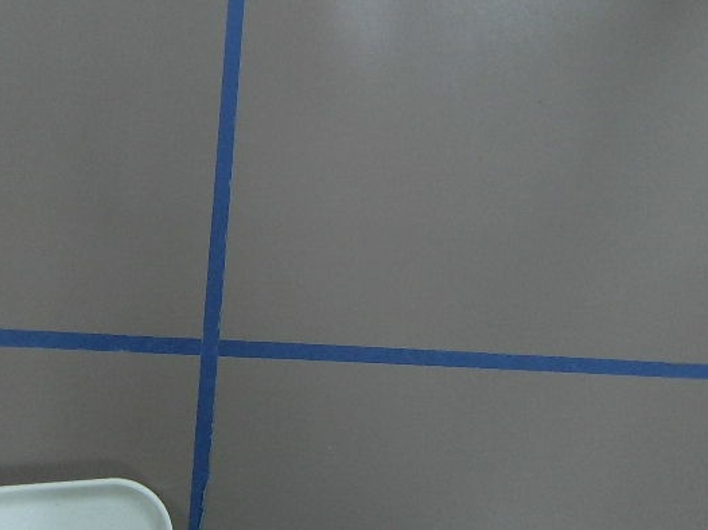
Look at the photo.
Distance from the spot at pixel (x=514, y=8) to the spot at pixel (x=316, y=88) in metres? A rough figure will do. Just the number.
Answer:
0.15
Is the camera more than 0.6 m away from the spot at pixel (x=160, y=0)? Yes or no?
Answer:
no
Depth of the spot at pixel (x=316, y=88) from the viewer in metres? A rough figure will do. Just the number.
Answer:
0.40
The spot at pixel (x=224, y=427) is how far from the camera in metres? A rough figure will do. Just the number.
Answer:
0.37
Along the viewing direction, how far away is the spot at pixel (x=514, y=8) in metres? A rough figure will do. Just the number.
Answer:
0.43
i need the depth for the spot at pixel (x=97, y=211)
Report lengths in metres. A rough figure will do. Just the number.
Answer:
0.37
